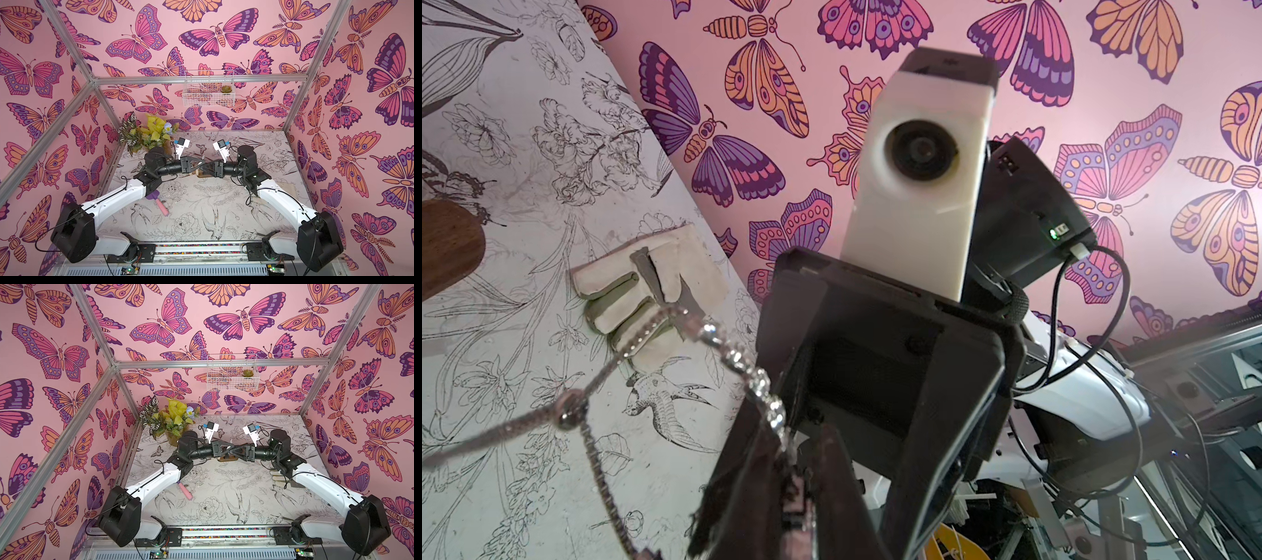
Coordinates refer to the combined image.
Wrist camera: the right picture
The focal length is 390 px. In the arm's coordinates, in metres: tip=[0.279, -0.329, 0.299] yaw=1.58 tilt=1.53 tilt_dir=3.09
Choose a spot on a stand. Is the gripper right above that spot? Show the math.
Stand: pixel (422, 240)
Spot straight below the gripper: (723, 475)
Gap right in the image ≈ -0.097 m
Gap up in the image ≈ 0.131 m
Image right, in the arm's axes = (cos(yaw), sin(yaw)) = (cos(1.58), sin(1.58)) = (-0.009, 1.000)
Image up, in the arm's axes = (-sin(yaw), cos(yaw)) = (-1.000, -0.009)
Move = gap right * image right + gap up * image up = -0.097 * (-0.009, 1.000) + 0.131 * (-1.000, -0.009) = (-0.130, -0.098) m
Target = tip + move = (0.279, -0.329) + (-0.130, -0.098) = (0.149, -0.427) m
Distance to move = sqrt((-0.130)^2 + (-0.098)^2) = 0.163 m
Lined up (within 0.02 m)? 0.163 >= 0.02, so no
